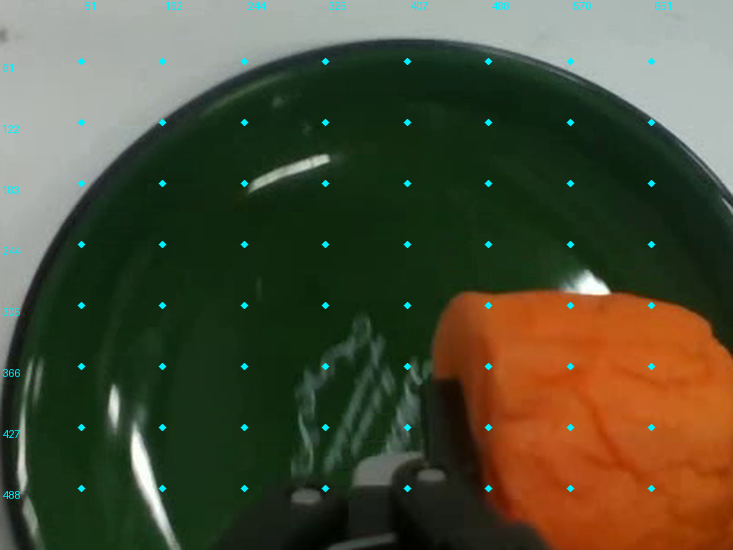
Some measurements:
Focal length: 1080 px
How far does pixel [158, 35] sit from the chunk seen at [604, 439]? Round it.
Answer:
~0.27 m
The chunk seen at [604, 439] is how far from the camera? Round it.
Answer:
~0.15 m
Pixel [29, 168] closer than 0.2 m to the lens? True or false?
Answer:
false
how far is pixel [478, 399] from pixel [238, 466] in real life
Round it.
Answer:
~0.17 m
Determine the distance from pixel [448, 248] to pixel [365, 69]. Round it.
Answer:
~0.06 m
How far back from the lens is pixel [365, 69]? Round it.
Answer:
~0.34 m
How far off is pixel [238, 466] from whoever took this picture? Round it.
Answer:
~0.32 m
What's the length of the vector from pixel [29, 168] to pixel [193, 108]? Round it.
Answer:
~0.07 m
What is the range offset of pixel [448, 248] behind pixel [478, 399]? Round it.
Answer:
~0.18 m
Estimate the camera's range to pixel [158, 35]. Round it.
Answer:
~0.37 m
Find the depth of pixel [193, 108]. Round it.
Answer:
~0.33 m
